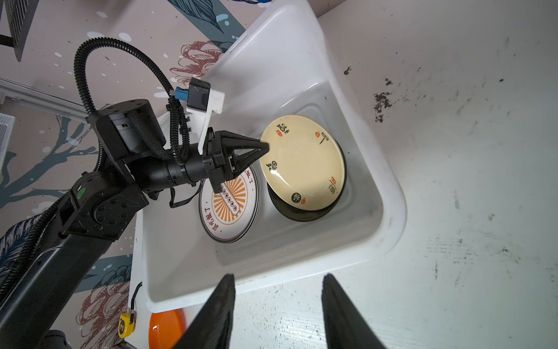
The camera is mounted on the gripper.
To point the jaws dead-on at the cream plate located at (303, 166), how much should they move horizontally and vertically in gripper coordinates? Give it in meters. You'd move 0.044 meters to the right and 0.050 meters down.
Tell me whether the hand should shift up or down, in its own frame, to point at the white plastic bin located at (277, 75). Shift up.
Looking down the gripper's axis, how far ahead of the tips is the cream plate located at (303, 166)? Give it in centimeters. Looks like 22.8 centimeters.
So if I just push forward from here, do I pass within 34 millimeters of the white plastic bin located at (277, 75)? no
